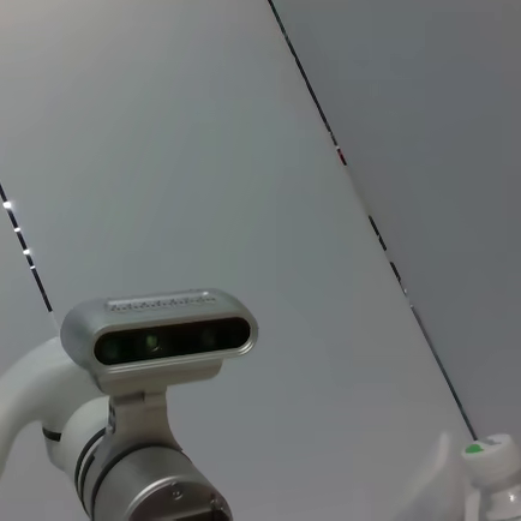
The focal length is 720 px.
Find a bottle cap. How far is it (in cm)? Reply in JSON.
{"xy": [493, 460], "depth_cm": 40.9}
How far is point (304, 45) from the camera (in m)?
0.898
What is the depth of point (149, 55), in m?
0.901
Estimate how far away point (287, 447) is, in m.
0.845
